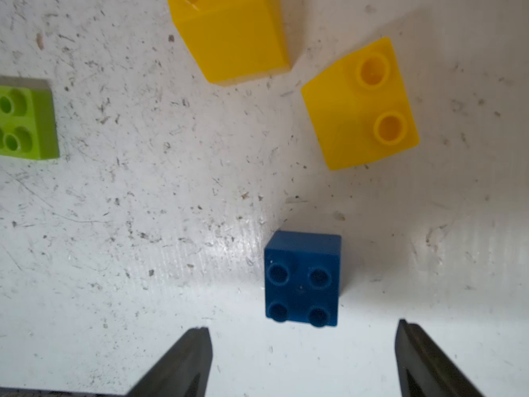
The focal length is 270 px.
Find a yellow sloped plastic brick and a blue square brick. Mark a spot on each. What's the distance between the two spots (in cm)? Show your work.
Yellow sloped plastic brick: at (357, 103), depth ≈ 8.6 cm
Blue square brick: at (301, 255), depth ≈ 11.0 cm
Offset across the image ≈ 5.4 cm
Depth offset = 11.0 - 8.6 = 2.4 cm
Distance = √(offset across the image² + depth offset²) = √(5.4² + 2.4²) = 5.9 cm
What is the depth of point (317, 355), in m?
0.142
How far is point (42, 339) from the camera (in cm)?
17.1
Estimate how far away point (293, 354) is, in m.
0.144
